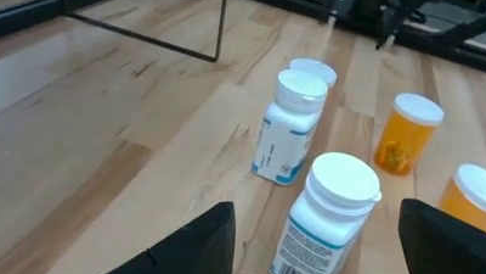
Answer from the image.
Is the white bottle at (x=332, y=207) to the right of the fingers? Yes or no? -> yes
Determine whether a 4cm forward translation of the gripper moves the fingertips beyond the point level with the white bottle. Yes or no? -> no
